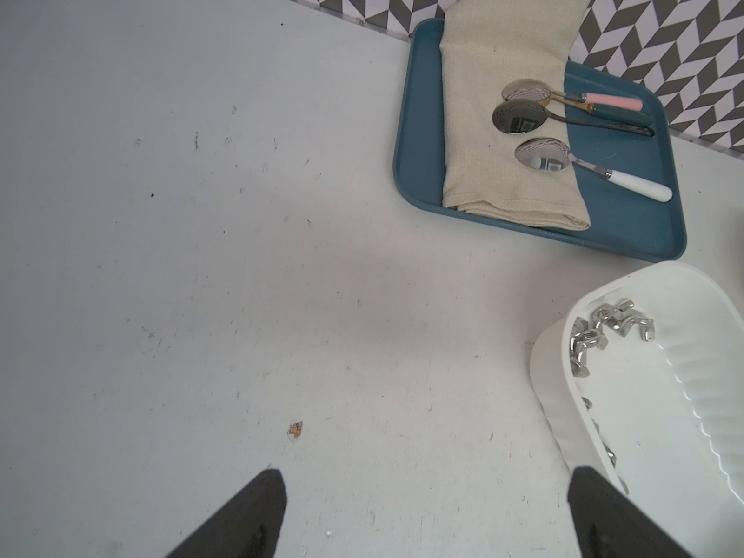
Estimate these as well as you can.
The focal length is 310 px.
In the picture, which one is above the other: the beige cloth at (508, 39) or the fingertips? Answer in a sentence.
The beige cloth at (508, 39) appears above the fingertips in the picture.
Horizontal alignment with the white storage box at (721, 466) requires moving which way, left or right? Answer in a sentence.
Aligning the TCP with the white storage box requires a shift to the right.
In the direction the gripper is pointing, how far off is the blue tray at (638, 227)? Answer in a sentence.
For the fingertips to be even with the blue tray, the arm must advance 10.4 inches.
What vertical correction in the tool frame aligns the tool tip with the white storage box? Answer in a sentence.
Looking through the wrist camera, the vertical separation between the gripper's forward line and the white storage box is 6.4 inches down.
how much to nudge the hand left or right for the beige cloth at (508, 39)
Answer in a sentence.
The side offset from the fingertips to the beige cloth works out to 4.5 inches to the right.
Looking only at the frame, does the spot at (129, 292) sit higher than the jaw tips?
Yes.
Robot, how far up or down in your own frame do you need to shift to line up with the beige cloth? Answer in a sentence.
Aligning the fingers with the beige cloth, as seen in the wrist camera, takes a vertical move of 6.3 inches up.
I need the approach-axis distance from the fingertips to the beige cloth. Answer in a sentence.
Along where the gripper points, the separation between its tips and the beige cloth is 13.7 inches.
